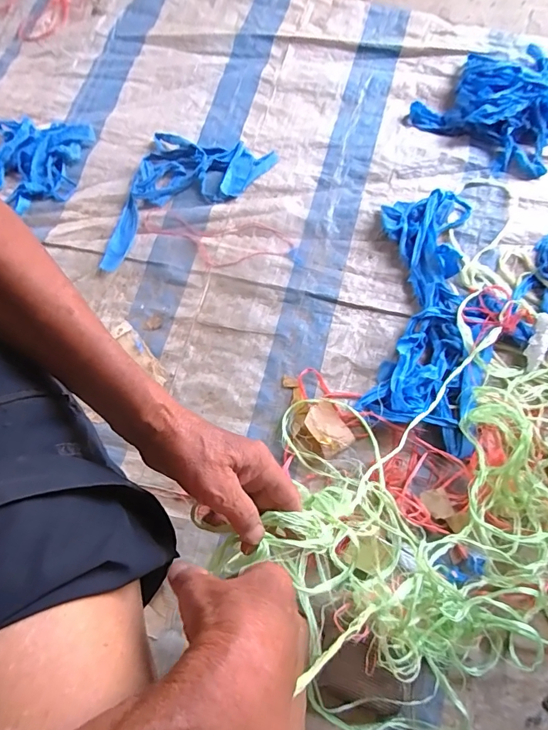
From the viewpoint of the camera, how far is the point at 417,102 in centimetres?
107.9

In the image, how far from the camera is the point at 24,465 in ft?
0.886

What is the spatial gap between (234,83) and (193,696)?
1253 mm

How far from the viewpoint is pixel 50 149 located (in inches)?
38.08

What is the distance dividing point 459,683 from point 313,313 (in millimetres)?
659

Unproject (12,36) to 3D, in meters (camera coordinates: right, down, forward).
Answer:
(-0.671, -0.820, 1.188)

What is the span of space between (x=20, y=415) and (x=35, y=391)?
27mm

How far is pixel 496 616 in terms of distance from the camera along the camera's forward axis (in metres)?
0.597

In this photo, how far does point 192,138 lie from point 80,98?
11.85 inches

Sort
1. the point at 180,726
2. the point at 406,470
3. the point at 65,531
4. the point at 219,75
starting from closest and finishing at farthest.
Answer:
the point at 180,726, the point at 65,531, the point at 406,470, the point at 219,75

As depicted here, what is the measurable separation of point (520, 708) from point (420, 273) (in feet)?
2.466

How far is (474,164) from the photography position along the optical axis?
1.029 meters

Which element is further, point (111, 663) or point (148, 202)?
point (148, 202)

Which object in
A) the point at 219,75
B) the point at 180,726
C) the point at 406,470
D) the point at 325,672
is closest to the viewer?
the point at 180,726

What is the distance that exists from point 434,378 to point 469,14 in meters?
1.143

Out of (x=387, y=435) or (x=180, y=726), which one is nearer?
(x=180, y=726)

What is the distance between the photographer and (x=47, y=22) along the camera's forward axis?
1.227 m

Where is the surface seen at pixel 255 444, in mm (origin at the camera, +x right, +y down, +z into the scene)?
(-17, 69, 351)

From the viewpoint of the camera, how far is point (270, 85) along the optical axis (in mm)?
1124

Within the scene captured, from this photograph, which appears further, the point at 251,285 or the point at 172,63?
the point at 172,63

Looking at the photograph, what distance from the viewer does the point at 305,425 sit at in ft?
2.373

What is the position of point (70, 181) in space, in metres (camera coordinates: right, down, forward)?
(-0.435, -0.378, 0.955)

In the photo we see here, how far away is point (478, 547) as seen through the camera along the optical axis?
614 mm
